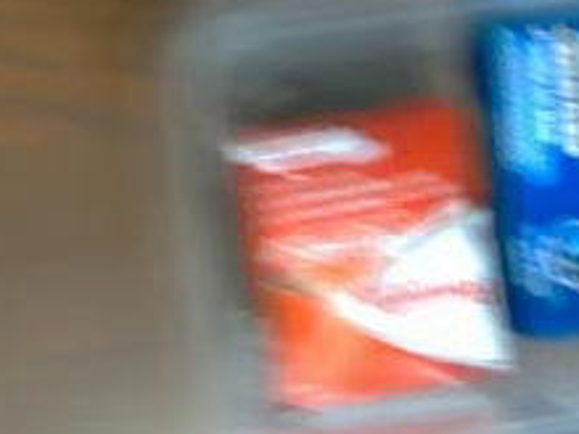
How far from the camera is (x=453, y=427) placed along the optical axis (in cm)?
30.9

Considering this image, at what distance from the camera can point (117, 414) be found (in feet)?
0.965

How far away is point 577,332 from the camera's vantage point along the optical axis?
28.6 cm

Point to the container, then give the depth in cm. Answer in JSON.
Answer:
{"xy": [199, 175], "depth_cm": 29.6}

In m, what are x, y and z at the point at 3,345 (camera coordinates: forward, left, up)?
(0.289, 0.096, -0.043)

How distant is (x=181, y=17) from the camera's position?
11.55 inches

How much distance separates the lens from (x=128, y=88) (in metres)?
0.292

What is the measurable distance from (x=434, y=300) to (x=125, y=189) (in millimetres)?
109

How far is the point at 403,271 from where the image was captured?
26.5 centimetres

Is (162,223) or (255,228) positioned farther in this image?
(162,223)

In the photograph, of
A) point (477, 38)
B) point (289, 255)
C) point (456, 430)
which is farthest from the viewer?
point (456, 430)

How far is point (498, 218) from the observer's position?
28.3 cm

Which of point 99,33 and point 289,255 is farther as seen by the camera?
point 99,33

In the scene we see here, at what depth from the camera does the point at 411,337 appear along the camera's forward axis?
266mm

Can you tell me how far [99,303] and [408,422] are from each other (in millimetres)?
114

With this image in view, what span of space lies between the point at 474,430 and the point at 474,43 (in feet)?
0.436

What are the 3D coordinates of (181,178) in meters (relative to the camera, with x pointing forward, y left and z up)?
(0.295, 0.038, 0.013)
